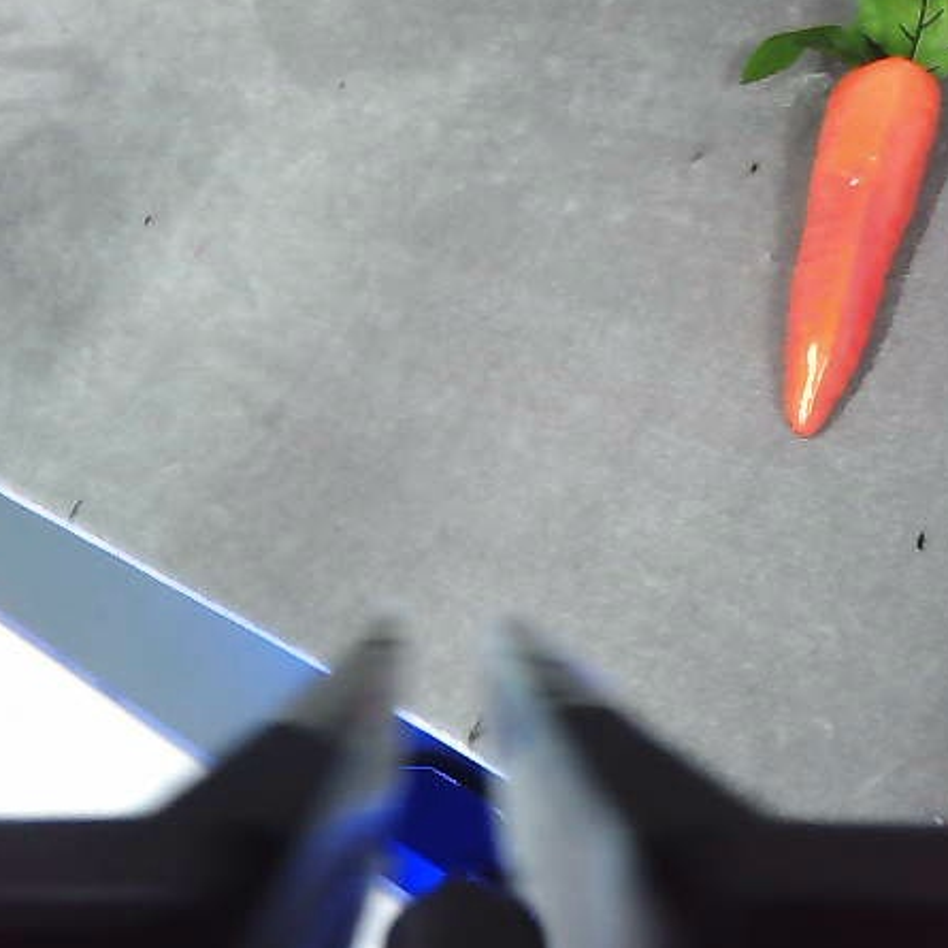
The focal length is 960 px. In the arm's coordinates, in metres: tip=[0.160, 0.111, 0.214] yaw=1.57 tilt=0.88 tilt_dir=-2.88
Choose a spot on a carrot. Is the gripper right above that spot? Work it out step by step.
Carrot: pixel (848, 239)
Where the gripper would land: (638, 808)
Offset right in the picture: about 0.092 m
Offset up in the picture: about 0.180 m
Picture right, in the arm's axes = (cos(yaw), sin(yaw)) = (cos(1.57), sin(1.57)) = (0.001, 1.000)
Picture up, in the arm's axes = (-sin(yaw), cos(yaw)) = (-1.000, 0.001)
Move = offset right * picture right + offset up * picture up = 0.092 * (0.001, 1.000) + 0.180 * (-1.000, 0.001) = (-0.180, 0.092) m
Goal = tip + move = (0.160, 0.111) + (-0.180, 0.092) = (-0.020, 0.203) m
Distance to move = sqrt((-0.180)^2 + 0.092^2) = 0.202 m
Lined up (within 0.02 m)? 0.202 >= 0.02, so no
